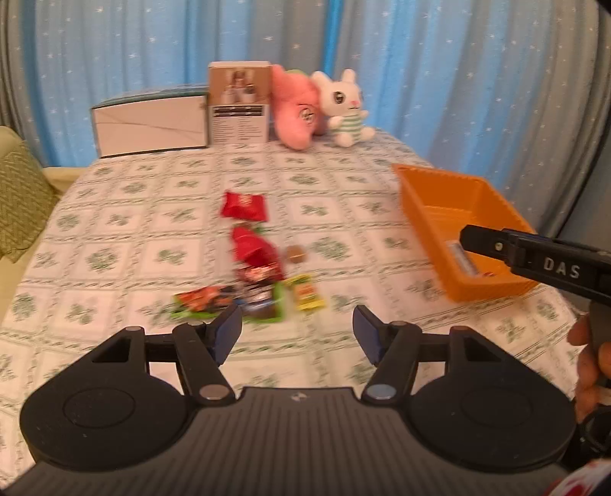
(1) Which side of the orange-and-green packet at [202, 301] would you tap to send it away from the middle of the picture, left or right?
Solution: right
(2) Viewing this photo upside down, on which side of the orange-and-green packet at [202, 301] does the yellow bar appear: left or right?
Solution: left
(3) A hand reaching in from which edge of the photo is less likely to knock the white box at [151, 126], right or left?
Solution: right
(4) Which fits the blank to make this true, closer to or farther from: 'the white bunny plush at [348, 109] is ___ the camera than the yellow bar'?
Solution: farther from
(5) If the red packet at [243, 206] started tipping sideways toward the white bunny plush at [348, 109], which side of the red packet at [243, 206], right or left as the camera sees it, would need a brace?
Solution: right
